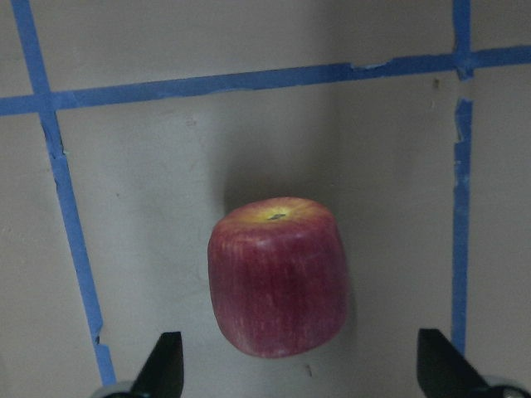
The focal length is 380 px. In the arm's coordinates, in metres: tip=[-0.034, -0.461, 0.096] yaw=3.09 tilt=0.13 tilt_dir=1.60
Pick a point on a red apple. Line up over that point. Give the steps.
Red apple: pixel (279, 274)
Where the gripper would land: (295, 320)
Offset right in the image ≈ -0.006 m
Offset up in the image ≈ 0.022 m
Image right, in the arm's axes = (cos(yaw), sin(yaw)) = (cos(3.09), sin(3.09)) = (-0.999, 0.052)
Image up, in the arm's axes = (-sin(yaw), cos(yaw)) = (-0.052, -0.999)
Move = offset right × image right + offset up × image up = -0.006 × (-0.999, 0.052) + 0.022 × (-0.052, -0.999) = (0.005, -0.022) m
New position = tip + move = (-0.034, -0.461) + (0.005, -0.022) = (-0.029, -0.483) m
Length of the move = √(0.005² + (-0.022)²) = 0.023 m
Lined up already (within 0.02 m)? 0.023 ≥ 0.02, so no
